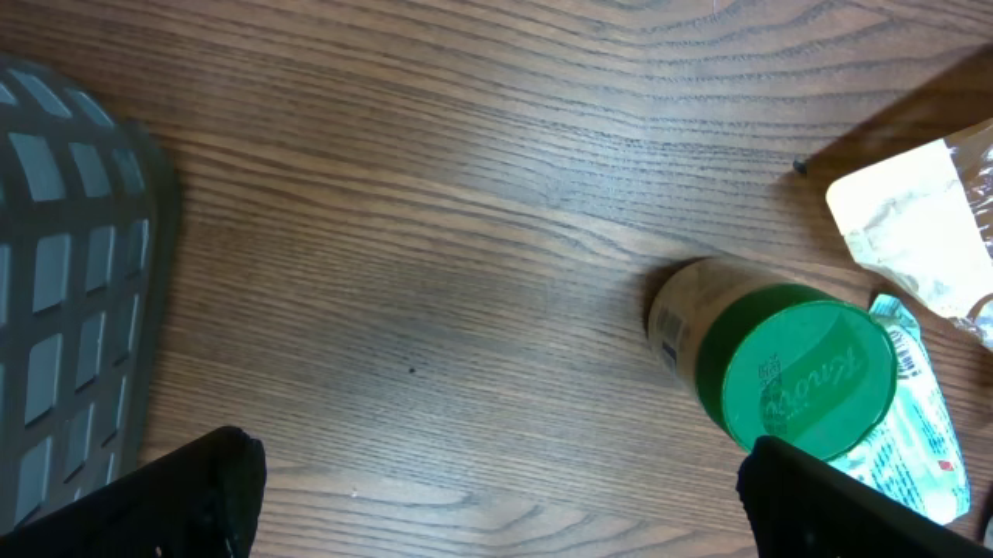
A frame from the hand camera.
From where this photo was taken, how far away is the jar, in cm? Looks like 17.9 centimeters.
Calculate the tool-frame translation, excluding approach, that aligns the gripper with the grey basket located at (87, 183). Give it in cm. Go 12.9 centimeters to the left and 3.0 centimeters up.
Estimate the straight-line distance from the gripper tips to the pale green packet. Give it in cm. Roughly 26.4 centimeters.
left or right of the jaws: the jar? Going by the photo, right.
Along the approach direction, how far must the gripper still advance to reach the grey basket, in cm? 8.4 centimeters from the fingertips.
